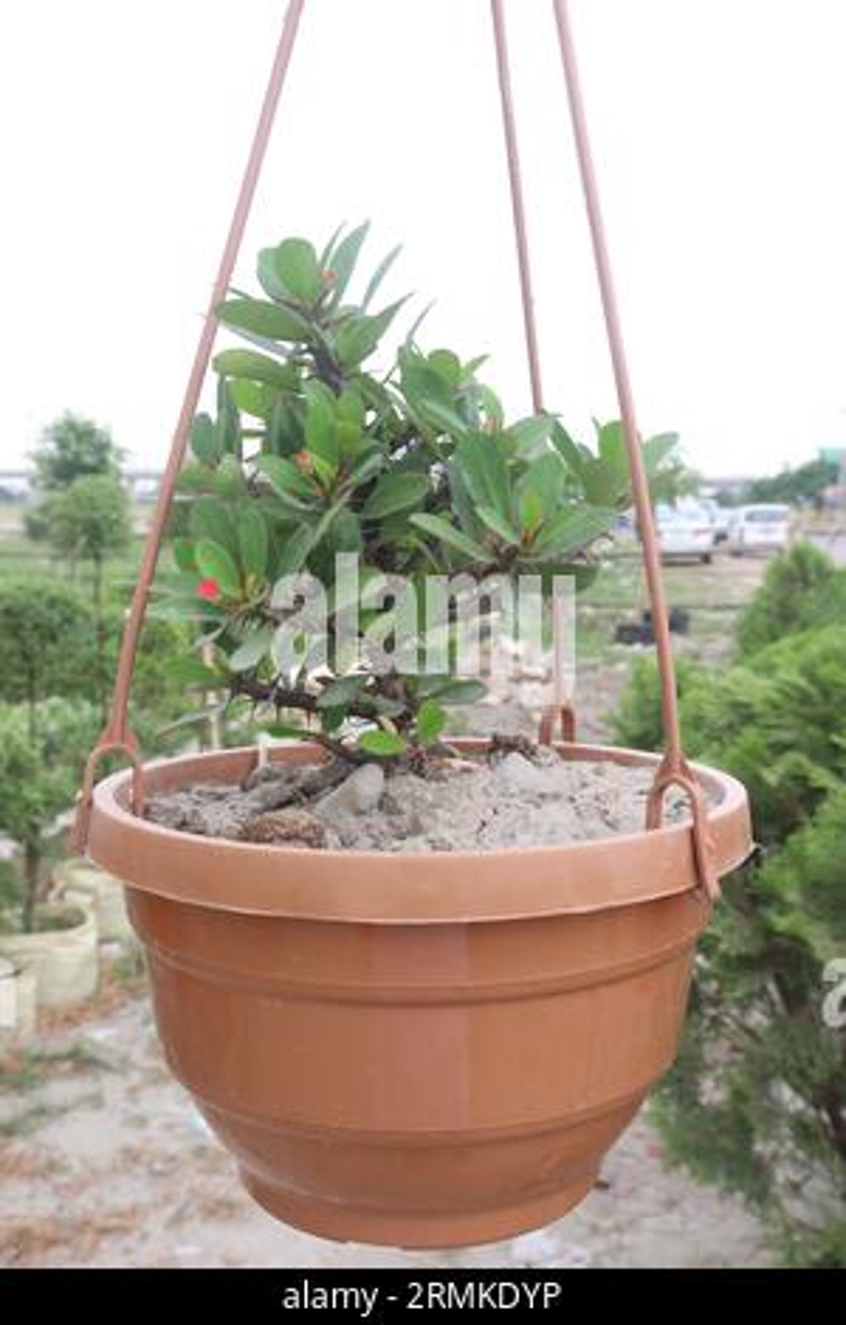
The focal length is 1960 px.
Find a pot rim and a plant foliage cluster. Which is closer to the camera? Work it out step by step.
Pot rim: pixel (404, 872), depth ≈ 71.5 cm
Plant foliage cluster: pixel (362, 497), depth ≈ 82.9 cm
Comparison: 71.5 < 82.9
Closer: pot rim
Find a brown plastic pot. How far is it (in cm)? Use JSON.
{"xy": [413, 1007], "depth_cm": 74.0}
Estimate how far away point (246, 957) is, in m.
0.750
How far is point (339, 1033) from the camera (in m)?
0.746
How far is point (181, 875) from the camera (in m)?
0.749
